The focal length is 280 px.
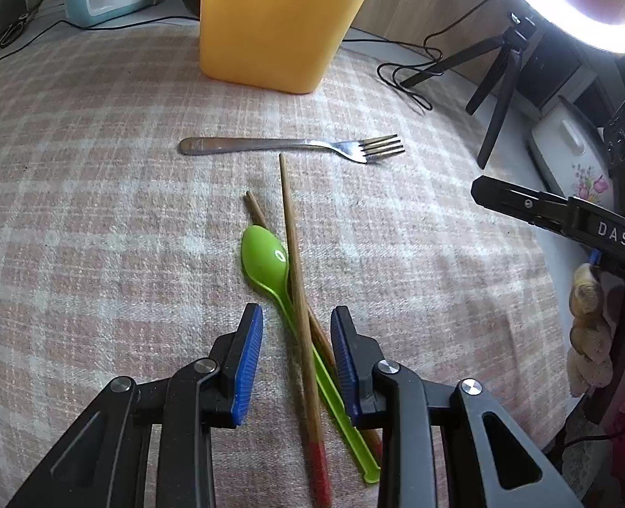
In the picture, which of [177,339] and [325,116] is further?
[325,116]

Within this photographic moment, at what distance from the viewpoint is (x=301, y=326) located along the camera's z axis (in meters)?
0.146

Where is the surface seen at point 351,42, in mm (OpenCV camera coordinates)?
(65, -318, 337)

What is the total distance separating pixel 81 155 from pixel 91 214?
0.056 metres

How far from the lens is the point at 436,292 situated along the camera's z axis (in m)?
0.192

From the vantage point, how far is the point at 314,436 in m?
0.128

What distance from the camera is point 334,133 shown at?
0.734 ft

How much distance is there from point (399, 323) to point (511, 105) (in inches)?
29.56

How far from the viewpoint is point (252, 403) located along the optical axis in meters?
0.128

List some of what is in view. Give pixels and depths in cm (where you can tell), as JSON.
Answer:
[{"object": "checked cloth", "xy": [65, 209], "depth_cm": 12.6}, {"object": "ring light", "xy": [576, 8]}]

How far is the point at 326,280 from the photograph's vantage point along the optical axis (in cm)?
16.8

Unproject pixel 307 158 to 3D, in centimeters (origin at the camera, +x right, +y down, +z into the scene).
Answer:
(-0.3, -7.1, 20.2)

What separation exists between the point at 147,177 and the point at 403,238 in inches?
7.20

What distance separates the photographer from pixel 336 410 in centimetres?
13.7

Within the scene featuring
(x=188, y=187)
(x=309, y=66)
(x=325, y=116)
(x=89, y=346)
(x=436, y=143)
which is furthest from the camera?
(x=436, y=143)

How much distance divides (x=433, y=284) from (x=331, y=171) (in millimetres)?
113

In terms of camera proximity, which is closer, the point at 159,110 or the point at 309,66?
the point at 159,110

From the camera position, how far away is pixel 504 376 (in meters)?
0.184
